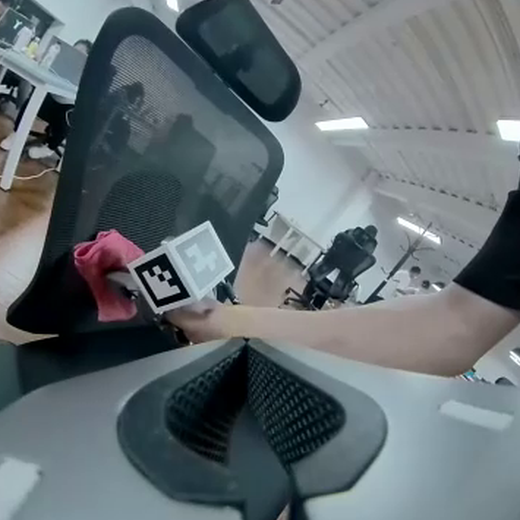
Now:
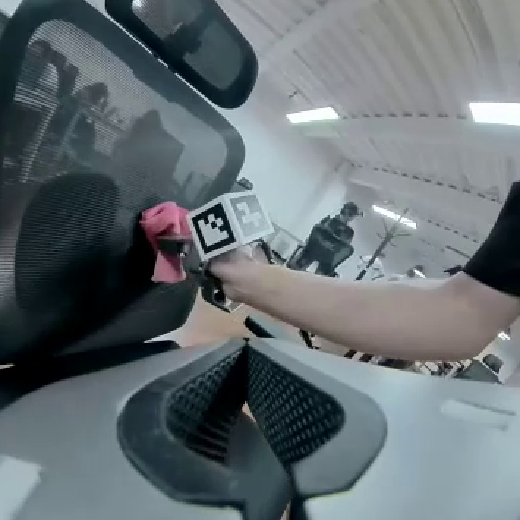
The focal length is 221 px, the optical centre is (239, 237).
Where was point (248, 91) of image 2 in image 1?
[291, 106]
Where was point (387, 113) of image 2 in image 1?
[416, 126]
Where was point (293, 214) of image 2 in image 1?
[317, 221]
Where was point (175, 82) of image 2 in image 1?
[227, 95]
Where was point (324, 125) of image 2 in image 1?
[353, 134]
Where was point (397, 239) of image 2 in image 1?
[420, 253]
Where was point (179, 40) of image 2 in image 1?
[234, 58]
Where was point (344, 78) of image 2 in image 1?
[375, 88]
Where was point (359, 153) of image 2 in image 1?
[387, 163]
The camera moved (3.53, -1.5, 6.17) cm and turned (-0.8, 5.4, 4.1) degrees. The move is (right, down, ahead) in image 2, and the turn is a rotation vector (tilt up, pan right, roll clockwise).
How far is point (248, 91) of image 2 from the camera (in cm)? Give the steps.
Match in image 1: (291, 106)
Lens distortion: too large to triangulate
Estimated depth ≈ 42.2 cm
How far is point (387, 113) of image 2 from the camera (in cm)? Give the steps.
Match in image 1: (416, 126)
Lens distortion: too large to triangulate
Estimated depth ≈ 231.5 cm
